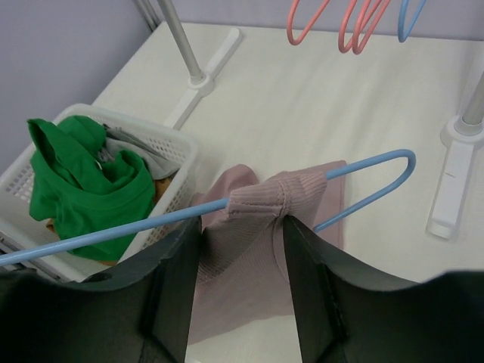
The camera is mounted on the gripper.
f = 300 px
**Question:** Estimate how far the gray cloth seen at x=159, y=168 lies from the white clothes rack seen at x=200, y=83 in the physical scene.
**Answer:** 25.4 centimetres

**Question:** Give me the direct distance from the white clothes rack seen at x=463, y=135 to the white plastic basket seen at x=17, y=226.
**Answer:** 72.0 centimetres

